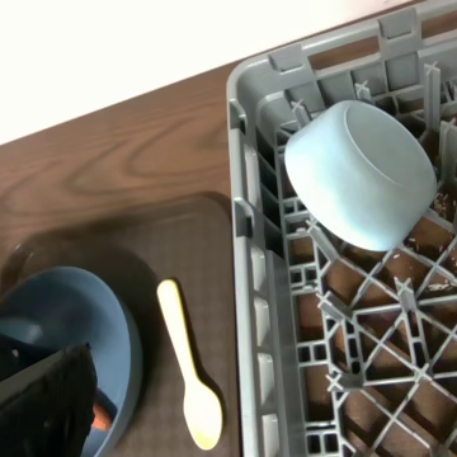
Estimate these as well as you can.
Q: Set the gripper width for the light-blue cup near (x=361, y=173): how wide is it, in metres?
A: Roughly 0.102 metres.
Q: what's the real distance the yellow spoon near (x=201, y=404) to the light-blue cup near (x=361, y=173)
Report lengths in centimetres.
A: It's about 23.9 centimetres.
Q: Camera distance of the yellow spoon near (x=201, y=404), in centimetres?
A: Approximately 35.6 centimetres.
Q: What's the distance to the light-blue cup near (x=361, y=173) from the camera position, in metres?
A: 0.282 metres, roughly.
